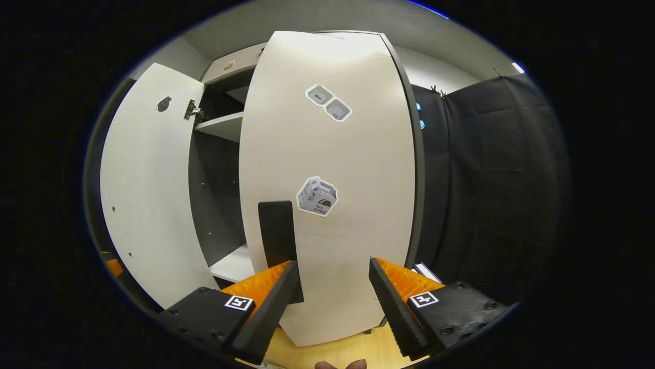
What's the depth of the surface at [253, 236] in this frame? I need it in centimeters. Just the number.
24.9
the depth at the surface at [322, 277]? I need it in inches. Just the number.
10.3
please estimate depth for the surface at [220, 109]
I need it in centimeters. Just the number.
36.7
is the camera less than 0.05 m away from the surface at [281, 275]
no
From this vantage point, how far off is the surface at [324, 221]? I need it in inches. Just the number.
9.9
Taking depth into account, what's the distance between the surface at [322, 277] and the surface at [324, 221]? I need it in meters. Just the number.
0.127
